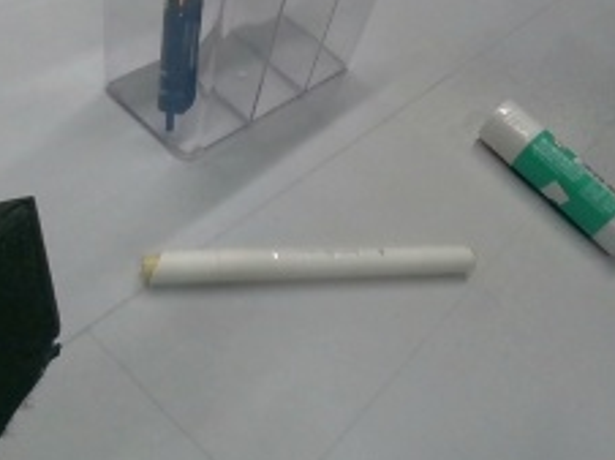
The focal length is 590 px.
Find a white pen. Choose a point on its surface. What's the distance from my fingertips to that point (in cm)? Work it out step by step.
Where the fingertips would meet: pixel (328, 252), depth ~ 10.8 cm
White pen: pixel (216, 265), depth ~ 23.2 cm
Ahead = object depth - fingertip depth = 23.2 - 10.8 = 12.4 cm
Right of the fingertips ~ -3.9 cm
Down from the fingertips ~ 0.0 cm
Distance = sqrt(ahead**2 + right**2 + down**2) = sqrt(12.4**2 + (-3.9)**2 + 0.0**2) = 13.0 cm
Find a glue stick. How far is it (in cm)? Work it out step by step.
Pixel: (597, 208)
Edges: (548, 194), (578, 159)
Apparent size = sqrt((578 - 548)**2 + (194 - 159)**2) = 46 px
Actual size ~ 2.2 cm
Distance = focal length * actual size / apparent size = 590 * 2.2 / 46 = 28.2 cm
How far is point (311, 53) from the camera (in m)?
0.287
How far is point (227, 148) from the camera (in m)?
0.277
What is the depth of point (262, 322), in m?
0.233
